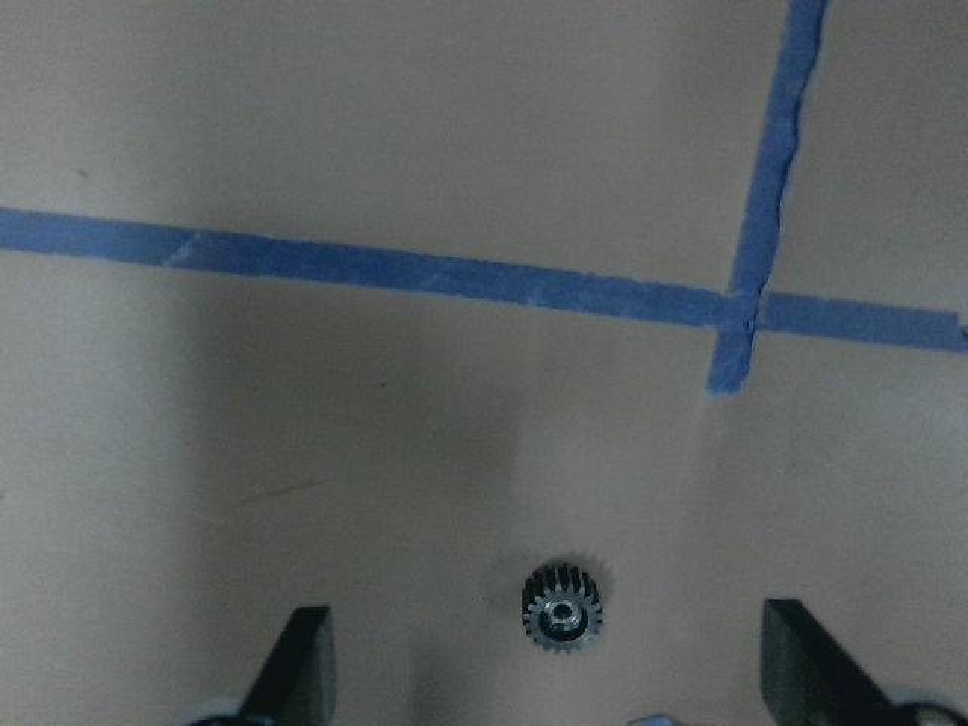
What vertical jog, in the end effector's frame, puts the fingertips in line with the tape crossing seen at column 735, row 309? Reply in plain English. The up/down offset of the tape crossing seen at column 735, row 309 from the tool axis, in gripper coordinates, is 6.9 centimeters up.
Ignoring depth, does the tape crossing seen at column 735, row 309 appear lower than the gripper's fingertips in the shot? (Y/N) N.
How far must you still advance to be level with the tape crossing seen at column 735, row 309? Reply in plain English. Depth-wise, along the approach, the tape crossing seen at column 735, row 309 lies in front of the fingers by 2.4 centimeters.
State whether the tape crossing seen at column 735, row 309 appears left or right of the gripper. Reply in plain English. To line up with the tape crossing seen at column 735, row 309, the gripper must shift right.
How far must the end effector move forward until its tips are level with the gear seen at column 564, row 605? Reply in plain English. Depth-wise, along the approach, the gear seen at column 564, row 605 lies in front of the fingers by 3.2 centimeters.
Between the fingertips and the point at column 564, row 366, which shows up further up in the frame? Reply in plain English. The point at column 564, row 366 is further up in the frame.
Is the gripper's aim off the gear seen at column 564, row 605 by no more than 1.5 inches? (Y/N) Y
